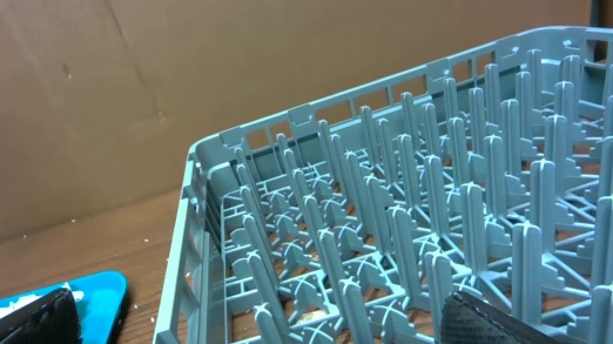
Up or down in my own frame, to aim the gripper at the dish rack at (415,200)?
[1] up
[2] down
2
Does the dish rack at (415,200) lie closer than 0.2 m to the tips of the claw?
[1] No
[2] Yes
1
